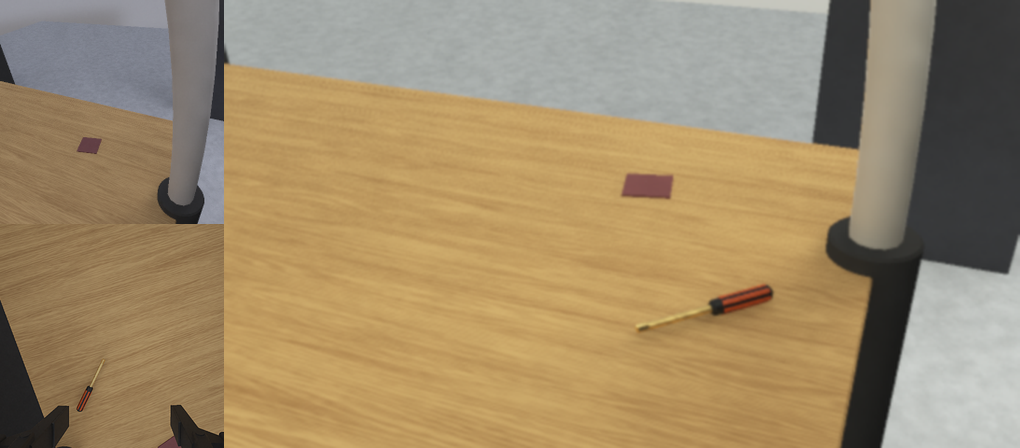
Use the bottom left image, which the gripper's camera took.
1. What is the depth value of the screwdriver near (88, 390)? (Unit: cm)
43.0 cm
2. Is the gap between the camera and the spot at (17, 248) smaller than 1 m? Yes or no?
Yes
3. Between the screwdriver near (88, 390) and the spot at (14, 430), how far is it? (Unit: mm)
476 mm
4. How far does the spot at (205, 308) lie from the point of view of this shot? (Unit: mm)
421 mm
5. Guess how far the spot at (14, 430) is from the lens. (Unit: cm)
73.2 cm
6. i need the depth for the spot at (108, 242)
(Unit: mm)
432 mm
